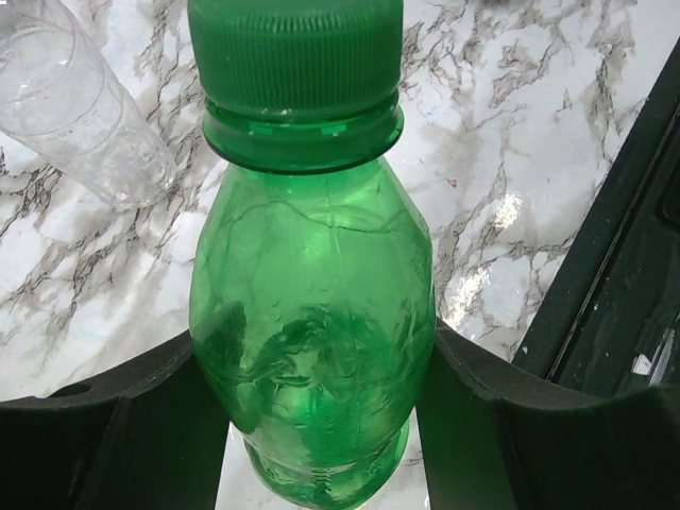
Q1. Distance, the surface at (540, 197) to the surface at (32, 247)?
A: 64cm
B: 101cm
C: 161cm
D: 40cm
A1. D

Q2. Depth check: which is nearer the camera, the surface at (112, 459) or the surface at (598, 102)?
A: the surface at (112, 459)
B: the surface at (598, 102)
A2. A

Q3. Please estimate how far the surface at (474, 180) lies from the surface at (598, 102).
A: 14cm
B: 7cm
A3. A

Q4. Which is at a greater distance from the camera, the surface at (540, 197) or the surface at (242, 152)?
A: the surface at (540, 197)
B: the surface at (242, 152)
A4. A

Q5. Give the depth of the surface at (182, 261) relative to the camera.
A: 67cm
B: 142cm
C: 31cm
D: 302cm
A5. C

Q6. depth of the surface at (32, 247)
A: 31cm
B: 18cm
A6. A

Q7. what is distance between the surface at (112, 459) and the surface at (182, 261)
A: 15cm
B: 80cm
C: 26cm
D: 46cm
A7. C

